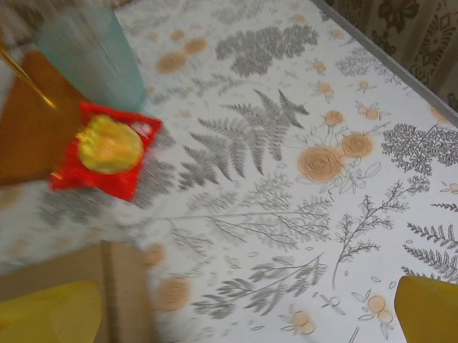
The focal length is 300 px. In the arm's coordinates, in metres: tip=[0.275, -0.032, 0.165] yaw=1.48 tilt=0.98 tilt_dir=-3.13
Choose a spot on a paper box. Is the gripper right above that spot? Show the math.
Paper box: at (125, 297)
Where the gripper would land: (277, 329)
Error right in the image: about -0.101 m
Error up in the image: about 0.020 m
Image right, in the arm's axes = (cos(yaw), sin(yaw)) = (cos(1.48), sin(1.48)) = (0.091, 0.996)
Image up, in the arm's axes = (-sin(yaw), cos(yaw)) = (-0.996, 0.091)
Move = error right * image right + error up * image up = -0.101 * (0.091, 0.996) + 0.020 * (-0.996, 0.091) = (-0.029, -0.099) m
Target = tip + move = (0.275, -0.032) + (-0.029, -0.099) = (0.246, -0.131) m
Length of the move = sqrt((-0.029)^2 + (-0.099)^2) = 0.103 m
Lined up (within 0.02 m)? 0.103 >= 0.02, so no
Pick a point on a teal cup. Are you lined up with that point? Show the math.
Teal cup: at (91, 53)
Where the gripper would land: (277, 329)
Error right in the image: about -0.144 m
Error up in the image: about 0.218 m
Image right, in the arm's axes = (cos(yaw), sin(yaw)) = (cos(1.48), sin(1.48)) = (0.091, 0.996)
Image up, in the arm's axes = (-sin(yaw), cos(yaw)) = (-0.996, 0.091)
Move = error right * image right + error up * image up = -0.144 * (0.091, 0.996) + 0.218 * (-0.996, 0.091) = (-0.230, -0.124) m
Target = tip + move = (0.275, -0.032) + (-0.230, -0.124) = (0.045, -0.156) m
Length of the move = sqrt((-0.230)^2 + (-0.124)^2) = 0.261 m
Lined up (within 0.02 m)? 0.261 >= 0.02, so no
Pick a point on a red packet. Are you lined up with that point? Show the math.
Red packet: at (106, 148)
Where the gripper would land: (277, 329)
Error right in the image: about -0.155 m
Error up in the image: about 0.162 m
Image right, in the arm's axes = (cos(yaw), sin(yaw)) = (cos(1.48), sin(1.48)) = (0.091, 0.996)
Image up, in the arm's axes = (-sin(yaw), cos(yaw)) = (-0.996, 0.091)
Move = error right * image right + error up * image up = -0.155 * (0.091, 0.996) + 0.162 * (-0.996, 0.091) = (-0.175, -0.140) m
Target = tip + move = (0.275, -0.032) + (-0.175, -0.140) = (0.100, -0.172) m
Length of the move = sqrt((-0.175)^2 + (-0.140)^2) = 0.224 m
Lined up (within 0.02 m)? 0.224 >= 0.02, so no
